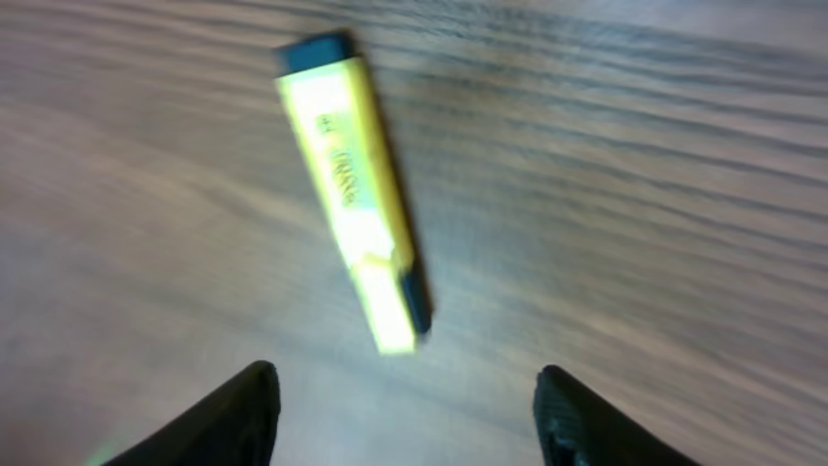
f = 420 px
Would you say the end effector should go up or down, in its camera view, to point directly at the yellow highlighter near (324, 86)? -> up
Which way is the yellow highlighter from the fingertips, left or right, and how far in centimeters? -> left 2.6
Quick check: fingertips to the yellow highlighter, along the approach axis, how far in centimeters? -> 6.1
